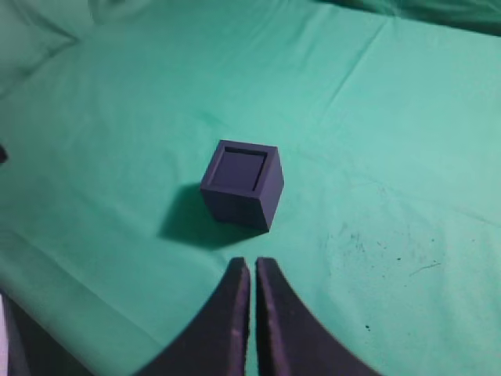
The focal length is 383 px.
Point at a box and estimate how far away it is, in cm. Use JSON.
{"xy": [238, 205], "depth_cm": 47.8}
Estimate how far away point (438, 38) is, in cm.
67.8
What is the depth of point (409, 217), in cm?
48.9
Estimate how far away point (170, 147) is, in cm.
64.5
